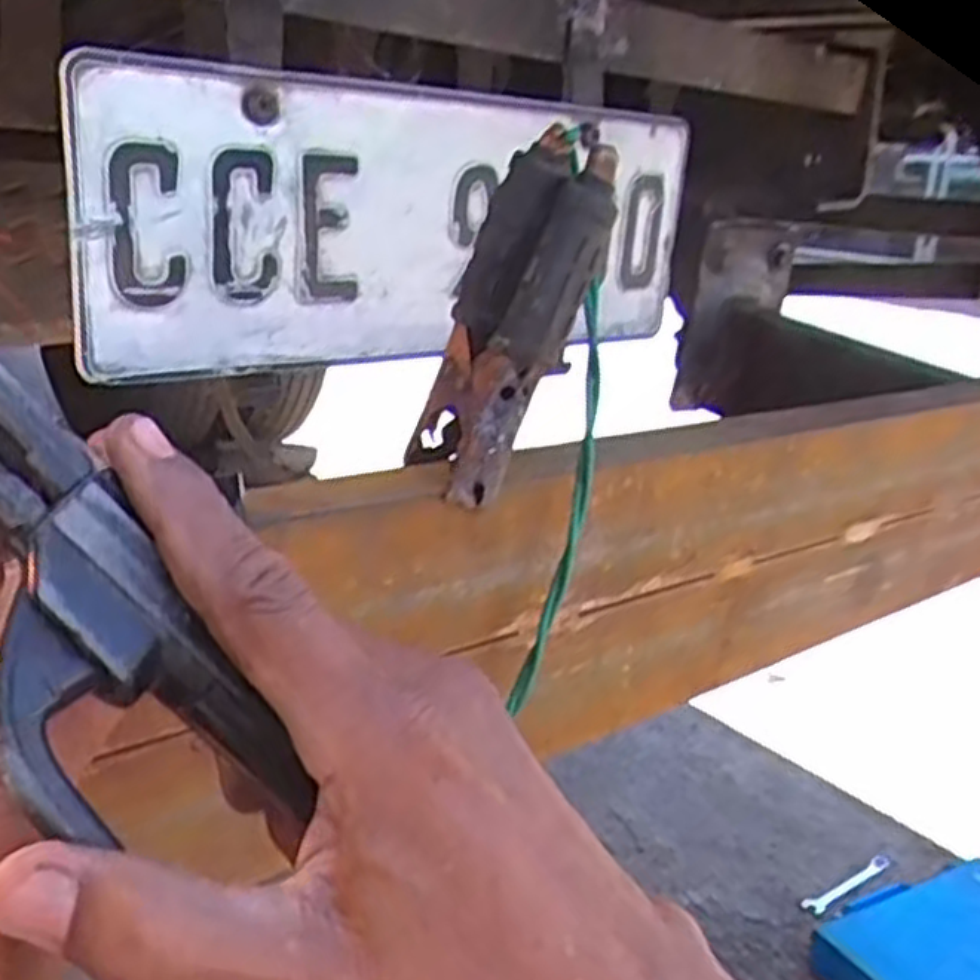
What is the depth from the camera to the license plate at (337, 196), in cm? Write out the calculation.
Opposite edges: (68, 216), (679, 216)
Real span parallel to the image plane ≈ 32.7 cm
Span in the image = 679 - 68 = 611 px
Focal length ≈ 1030 px
Depth = focal length × real span / span in the image = 1030 × 32.7 / 611 = 55.1 cm
